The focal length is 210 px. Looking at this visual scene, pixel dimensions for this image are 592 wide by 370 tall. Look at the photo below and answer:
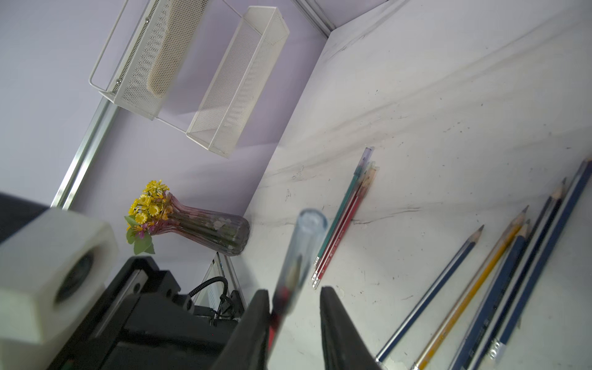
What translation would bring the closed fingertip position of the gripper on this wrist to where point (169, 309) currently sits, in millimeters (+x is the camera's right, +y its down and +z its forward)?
(-75, 22, 30)

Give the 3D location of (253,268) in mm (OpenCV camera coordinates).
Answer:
(-91, 193, 491)

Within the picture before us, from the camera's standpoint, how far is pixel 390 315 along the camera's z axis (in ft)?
0.768

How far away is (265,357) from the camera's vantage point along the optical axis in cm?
8.3

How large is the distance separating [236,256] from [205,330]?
0.490m

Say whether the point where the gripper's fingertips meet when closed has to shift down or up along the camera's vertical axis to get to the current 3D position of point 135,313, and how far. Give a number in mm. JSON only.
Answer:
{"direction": "down", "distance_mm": 20}

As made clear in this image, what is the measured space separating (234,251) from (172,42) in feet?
1.508

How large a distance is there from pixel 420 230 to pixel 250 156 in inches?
20.32

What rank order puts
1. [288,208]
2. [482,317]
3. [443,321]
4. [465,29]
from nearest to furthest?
[482,317] → [443,321] → [465,29] → [288,208]

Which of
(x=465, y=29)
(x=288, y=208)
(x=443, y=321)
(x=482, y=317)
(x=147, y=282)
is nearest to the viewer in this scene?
(x=147, y=282)

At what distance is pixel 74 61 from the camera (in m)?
0.431

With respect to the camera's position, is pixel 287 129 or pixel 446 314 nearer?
pixel 446 314

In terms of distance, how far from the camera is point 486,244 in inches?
7.65

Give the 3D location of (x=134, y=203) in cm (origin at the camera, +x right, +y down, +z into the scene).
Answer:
(-33.7, 4.6, 44.3)

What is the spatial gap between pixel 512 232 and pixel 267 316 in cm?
22.6

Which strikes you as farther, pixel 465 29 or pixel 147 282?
pixel 465 29

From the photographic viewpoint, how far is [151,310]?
0.122 metres

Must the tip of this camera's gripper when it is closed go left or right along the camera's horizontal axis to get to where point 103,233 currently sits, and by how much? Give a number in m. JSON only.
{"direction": "left", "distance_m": 0.075}

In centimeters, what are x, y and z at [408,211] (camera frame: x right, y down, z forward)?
(14.7, 3.7, 26.2)

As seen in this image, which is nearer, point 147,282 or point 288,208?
point 147,282

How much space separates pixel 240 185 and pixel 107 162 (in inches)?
12.96

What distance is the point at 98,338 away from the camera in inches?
4.25

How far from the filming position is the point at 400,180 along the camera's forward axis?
28.6cm

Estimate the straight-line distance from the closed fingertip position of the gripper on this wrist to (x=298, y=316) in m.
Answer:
0.284

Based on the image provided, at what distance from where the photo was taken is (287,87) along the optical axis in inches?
25.98

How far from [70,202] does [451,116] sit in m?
0.745

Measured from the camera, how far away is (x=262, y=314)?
7.7cm
